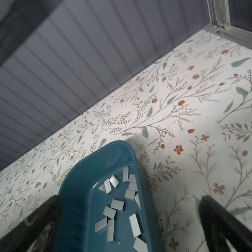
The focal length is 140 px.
Query: What forward advance puts the fingertips level with the staples at 117,204?
Result: ~3.8in.
Query: Is the staples at 117,204 left or right of the robot hand?
Result: Left.
